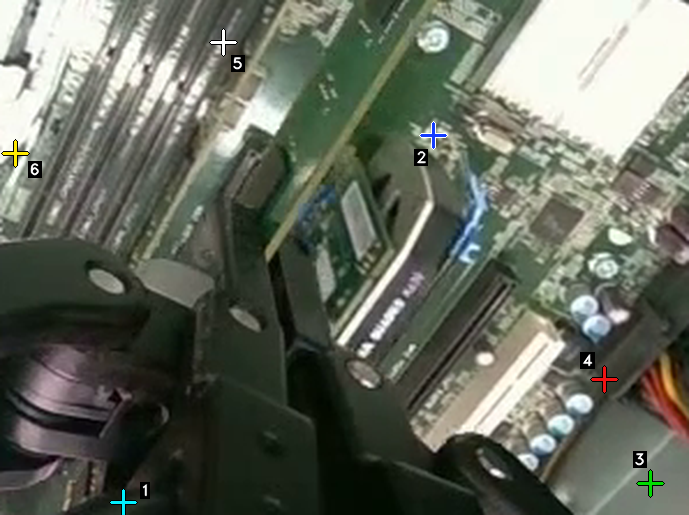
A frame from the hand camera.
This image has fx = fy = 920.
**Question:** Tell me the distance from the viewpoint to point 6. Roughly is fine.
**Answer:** Estimated at 25 cm.

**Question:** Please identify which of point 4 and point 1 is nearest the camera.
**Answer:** Point 1, by the look of it.

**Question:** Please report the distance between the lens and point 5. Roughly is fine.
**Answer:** Looks like 24 cm.

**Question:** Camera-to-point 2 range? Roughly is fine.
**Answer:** Depth: 26 cm.

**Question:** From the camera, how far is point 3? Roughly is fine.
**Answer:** I'd say 28 cm.

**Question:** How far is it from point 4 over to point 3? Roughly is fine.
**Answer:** 3 cm

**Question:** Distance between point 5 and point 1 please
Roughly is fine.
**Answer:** It comes to 18 cm.

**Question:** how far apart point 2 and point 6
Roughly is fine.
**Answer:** That's roughly 12 cm.

